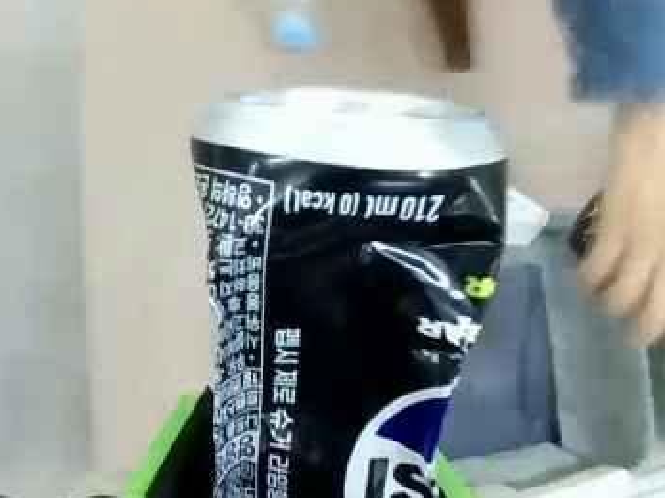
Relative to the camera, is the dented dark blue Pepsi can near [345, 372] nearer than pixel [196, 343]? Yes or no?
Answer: Yes
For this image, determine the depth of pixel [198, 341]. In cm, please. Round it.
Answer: Somewhere near 53 centimeters.
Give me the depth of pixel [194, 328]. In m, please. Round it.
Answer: 0.53 meters or so.
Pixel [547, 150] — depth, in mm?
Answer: Around 647 millimeters.
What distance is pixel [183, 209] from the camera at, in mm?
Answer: Somewhere near 536 millimeters.
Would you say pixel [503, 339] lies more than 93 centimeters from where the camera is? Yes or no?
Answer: No
